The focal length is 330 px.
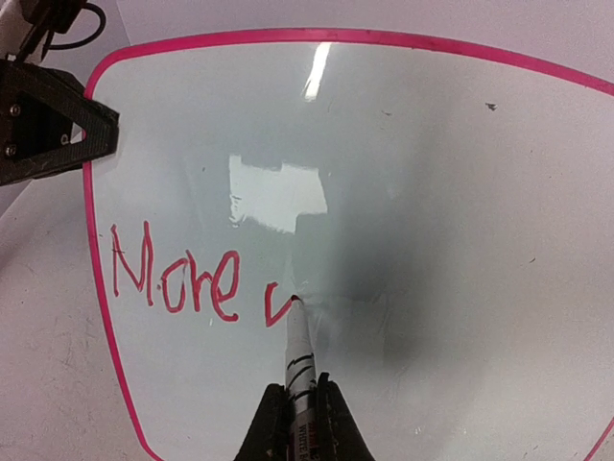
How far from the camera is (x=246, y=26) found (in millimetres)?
522

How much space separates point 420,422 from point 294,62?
0.607 feet

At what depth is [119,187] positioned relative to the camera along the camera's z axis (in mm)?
145

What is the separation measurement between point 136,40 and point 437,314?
0.830 m

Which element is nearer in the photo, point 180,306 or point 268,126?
point 268,126

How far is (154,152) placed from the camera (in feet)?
0.452

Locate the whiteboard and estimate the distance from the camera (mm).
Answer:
(441, 192), 122 mm

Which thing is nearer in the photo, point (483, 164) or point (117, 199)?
point (483, 164)

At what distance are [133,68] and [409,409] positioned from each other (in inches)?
8.57

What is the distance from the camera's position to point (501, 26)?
1.132 feet

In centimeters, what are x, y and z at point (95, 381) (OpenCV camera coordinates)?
(-20.9, 15.3, 27.0)

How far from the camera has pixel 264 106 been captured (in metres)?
0.125

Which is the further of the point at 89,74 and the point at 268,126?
the point at 89,74

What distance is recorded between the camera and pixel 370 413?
0.154 meters

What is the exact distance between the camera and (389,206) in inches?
5.01

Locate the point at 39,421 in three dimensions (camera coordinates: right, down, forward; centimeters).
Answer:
(-28.0, 20.4, 23.8)

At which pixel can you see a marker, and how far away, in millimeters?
(299, 358), 102 millimeters

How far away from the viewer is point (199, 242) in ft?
0.475

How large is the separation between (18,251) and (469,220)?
1.890ft
